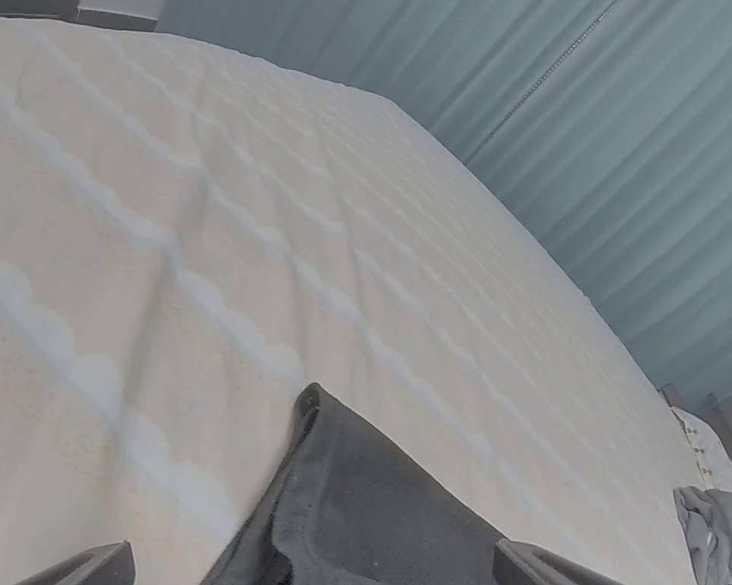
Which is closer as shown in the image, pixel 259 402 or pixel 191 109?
pixel 259 402

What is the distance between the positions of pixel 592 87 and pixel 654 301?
0.855 metres

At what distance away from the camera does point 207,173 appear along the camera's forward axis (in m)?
0.258

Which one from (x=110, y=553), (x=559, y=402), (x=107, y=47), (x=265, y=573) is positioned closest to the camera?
(x=110, y=553)

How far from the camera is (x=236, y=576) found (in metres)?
0.101

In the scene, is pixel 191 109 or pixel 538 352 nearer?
pixel 191 109

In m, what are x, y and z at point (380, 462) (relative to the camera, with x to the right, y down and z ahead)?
(0.008, 0.078, 0.172)

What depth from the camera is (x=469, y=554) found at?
0.560 ft

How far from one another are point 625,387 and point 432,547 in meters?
0.831

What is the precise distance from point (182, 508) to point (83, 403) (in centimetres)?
5.0

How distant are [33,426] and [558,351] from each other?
0.580 metres

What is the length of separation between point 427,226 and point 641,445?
530 mm

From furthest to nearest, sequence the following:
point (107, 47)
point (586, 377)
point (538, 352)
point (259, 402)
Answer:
point (586, 377), point (538, 352), point (107, 47), point (259, 402)

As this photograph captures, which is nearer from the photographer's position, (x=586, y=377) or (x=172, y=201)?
(x=172, y=201)

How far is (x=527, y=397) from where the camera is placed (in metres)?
0.354

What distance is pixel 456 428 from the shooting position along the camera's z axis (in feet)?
0.805

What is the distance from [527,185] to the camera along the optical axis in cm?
147.4

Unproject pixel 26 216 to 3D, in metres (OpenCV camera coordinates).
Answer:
(-0.150, -0.041, 0.141)

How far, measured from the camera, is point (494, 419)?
0.285 meters

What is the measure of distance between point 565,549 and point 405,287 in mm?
239

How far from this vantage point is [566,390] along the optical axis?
1.489ft

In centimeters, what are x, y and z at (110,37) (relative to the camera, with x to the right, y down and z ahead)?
(-25.0, -27.6, 32.7)

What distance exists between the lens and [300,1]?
1.494 metres
